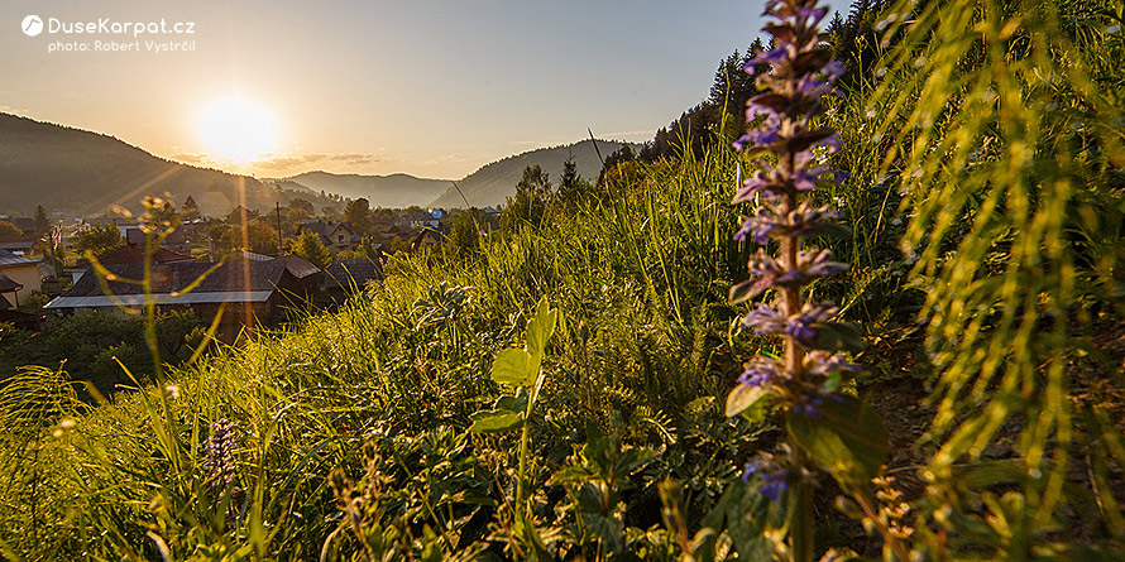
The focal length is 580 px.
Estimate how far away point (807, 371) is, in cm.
57.9
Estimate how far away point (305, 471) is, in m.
0.685
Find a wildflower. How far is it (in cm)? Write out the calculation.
Position in the image: (220, 454)
Edge pixels: (219, 486), (221, 419)
Size in the image = √((221 - 219)² + (486 - 419)²) = 67 px
True size ≈ 8.0 cm
Distance = focal length · true size / size in the image = 580 · 8.0 / 67 = 69.3 cm
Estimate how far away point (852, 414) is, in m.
0.572
